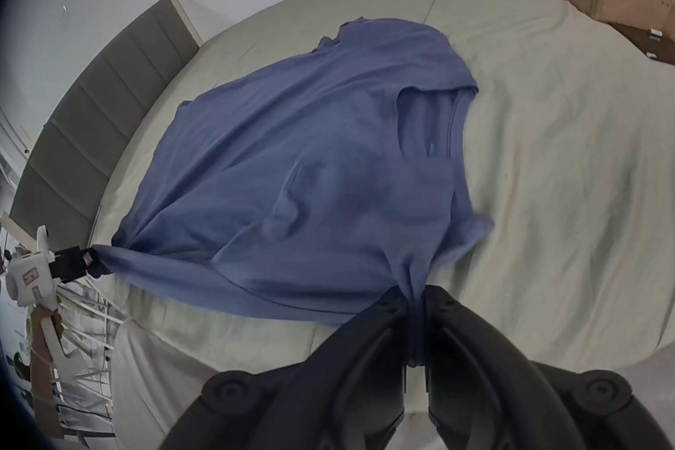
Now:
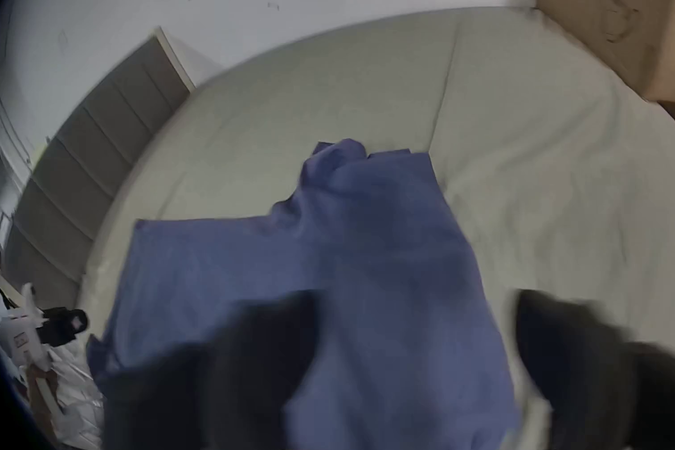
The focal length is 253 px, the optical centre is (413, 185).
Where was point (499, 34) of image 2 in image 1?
out of view
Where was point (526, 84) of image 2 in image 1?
[493, 4]
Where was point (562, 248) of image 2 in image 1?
[511, 71]
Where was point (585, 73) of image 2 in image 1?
[543, 1]
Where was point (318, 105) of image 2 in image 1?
[335, 22]
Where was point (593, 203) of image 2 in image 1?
[535, 55]
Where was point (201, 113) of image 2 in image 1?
[222, 50]
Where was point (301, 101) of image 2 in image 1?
[319, 22]
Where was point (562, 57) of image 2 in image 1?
out of view
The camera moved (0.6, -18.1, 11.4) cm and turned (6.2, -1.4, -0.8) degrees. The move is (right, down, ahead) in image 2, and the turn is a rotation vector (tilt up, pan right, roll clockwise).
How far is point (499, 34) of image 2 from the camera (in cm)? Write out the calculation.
Match in image 1: out of view, so can't triangulate
Depth ≈ 51.5 cm
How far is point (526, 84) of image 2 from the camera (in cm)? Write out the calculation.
Match in image 1: (493, 4)
Lens distortion: too large to triangulate
Depth ≈ 36.9 cm
